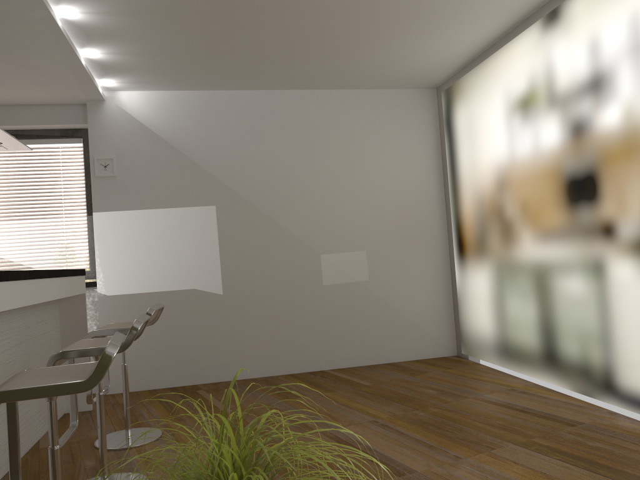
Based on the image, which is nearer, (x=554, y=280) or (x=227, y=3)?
(x=227, y=3)

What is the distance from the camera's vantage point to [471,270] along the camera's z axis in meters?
5.19

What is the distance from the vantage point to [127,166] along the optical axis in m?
5.10

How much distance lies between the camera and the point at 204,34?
400cm

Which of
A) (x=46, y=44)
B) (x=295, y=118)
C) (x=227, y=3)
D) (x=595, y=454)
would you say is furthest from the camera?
(x=295, y=118)

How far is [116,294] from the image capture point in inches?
198

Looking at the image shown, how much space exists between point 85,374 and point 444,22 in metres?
3.45

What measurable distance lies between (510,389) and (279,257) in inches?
93.1

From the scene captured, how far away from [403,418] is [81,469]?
1958 millimetres

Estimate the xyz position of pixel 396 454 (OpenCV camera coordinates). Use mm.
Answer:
(414, 1158, 2999)

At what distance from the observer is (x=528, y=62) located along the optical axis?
161 inches

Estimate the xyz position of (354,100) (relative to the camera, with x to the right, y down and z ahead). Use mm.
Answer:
(341, -1394, 5556)

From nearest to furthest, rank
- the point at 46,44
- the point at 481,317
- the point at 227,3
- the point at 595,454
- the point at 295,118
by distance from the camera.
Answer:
the point at 595,454 → the point at 227,3 → the point at 46,44 → the point at 481,317 → the point at 295,118

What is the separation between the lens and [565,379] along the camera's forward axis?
3.90 m

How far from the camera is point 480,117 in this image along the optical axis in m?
4.84

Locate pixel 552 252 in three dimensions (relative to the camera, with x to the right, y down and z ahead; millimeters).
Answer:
(1658, 91, 3946)

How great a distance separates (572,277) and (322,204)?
246 centimetres

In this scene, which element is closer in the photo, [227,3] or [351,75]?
[227,3]

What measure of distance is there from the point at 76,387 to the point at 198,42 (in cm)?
304

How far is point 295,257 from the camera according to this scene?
17.6 ft

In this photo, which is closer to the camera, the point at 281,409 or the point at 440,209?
the point at 281,409

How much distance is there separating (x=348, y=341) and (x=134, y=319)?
2027 millimetres

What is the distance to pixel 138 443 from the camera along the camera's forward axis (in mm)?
3463
